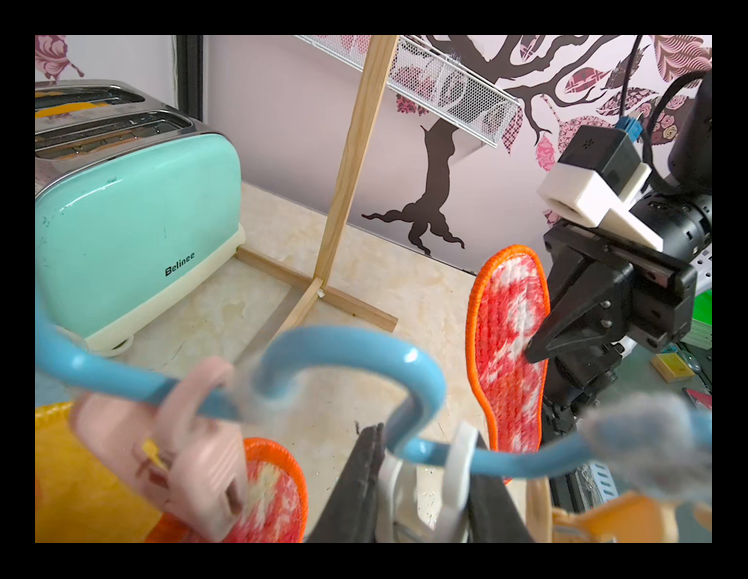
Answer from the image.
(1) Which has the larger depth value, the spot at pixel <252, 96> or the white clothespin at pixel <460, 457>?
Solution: spot at pixel <252, 96>
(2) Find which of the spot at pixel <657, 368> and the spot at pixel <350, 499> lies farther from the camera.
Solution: spot at pixel <657, 368>
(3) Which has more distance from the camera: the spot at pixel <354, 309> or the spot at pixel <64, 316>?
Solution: spot at pixel <354, 309>
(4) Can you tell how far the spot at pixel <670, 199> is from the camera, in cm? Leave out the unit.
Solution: 21.7
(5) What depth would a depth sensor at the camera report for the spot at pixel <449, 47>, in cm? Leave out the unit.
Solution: 52.8
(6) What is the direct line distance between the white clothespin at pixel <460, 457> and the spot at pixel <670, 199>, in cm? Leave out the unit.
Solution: 26.9
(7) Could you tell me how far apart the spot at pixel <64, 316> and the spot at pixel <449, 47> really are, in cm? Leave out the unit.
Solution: 61.7
